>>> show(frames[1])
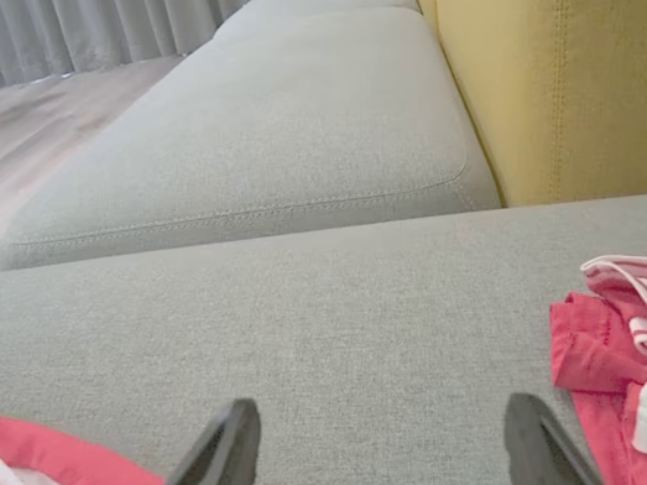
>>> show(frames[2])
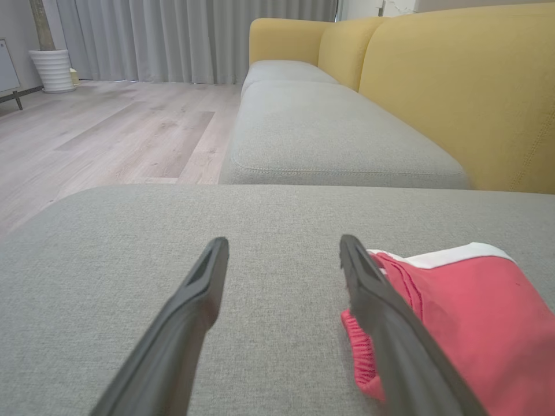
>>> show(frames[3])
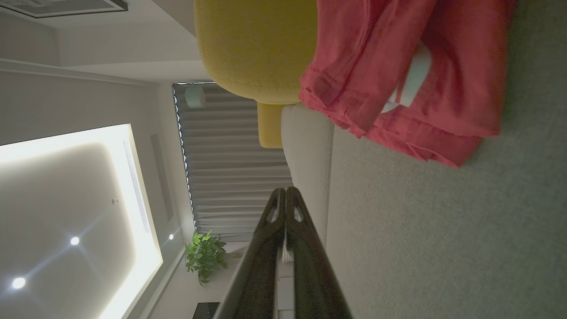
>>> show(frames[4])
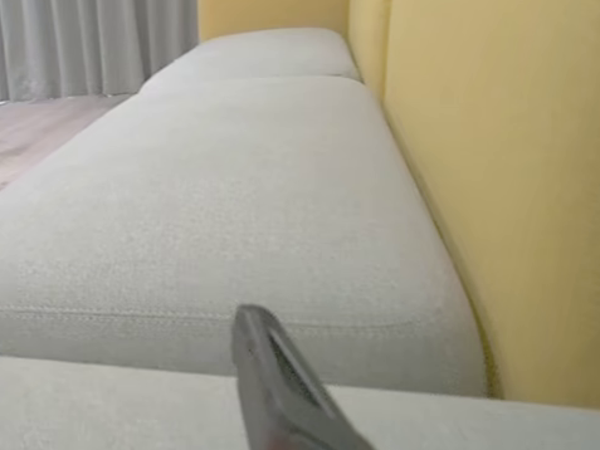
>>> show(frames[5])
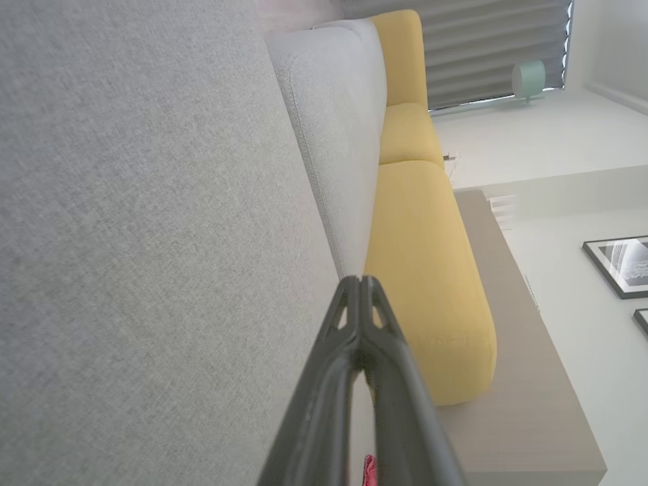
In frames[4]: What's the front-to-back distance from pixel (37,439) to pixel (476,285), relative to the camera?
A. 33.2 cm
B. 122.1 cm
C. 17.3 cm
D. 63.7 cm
A

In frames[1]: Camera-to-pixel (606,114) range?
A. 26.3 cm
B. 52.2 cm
B

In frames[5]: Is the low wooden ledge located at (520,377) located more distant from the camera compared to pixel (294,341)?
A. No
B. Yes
B

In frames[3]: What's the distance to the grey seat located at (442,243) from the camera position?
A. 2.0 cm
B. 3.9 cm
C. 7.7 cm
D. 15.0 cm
D

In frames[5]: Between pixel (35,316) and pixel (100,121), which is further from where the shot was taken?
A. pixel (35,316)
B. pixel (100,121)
B

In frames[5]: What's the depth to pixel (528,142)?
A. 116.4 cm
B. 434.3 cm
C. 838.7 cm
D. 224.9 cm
D

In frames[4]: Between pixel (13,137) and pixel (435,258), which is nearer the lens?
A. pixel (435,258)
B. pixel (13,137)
A

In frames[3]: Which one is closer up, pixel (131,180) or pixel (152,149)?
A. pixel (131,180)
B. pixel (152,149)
A

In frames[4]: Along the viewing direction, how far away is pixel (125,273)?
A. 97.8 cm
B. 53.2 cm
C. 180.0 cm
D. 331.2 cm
B

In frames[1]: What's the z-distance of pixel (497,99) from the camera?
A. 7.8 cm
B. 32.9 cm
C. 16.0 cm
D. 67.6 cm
D

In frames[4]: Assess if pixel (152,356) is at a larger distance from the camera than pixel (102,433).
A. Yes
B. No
A

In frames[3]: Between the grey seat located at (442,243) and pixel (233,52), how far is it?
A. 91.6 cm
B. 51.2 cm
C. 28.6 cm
B

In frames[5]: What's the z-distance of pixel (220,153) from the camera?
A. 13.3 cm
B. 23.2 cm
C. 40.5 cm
B

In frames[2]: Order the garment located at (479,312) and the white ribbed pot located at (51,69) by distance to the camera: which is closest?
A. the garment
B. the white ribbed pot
A

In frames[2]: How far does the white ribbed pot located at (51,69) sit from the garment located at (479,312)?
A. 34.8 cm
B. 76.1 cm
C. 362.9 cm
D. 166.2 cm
C

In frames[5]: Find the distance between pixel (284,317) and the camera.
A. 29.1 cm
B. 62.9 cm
A

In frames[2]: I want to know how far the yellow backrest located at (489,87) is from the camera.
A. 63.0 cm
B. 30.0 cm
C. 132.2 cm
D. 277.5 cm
A

